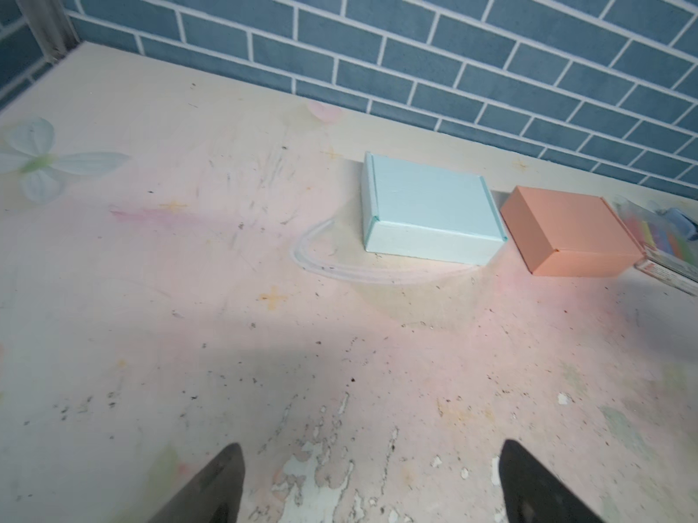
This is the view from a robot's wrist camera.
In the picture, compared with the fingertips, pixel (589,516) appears lower.
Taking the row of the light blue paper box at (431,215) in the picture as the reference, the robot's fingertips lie below it.
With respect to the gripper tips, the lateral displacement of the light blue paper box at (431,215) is 3 inches right.
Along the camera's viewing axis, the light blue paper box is 12 inches out.
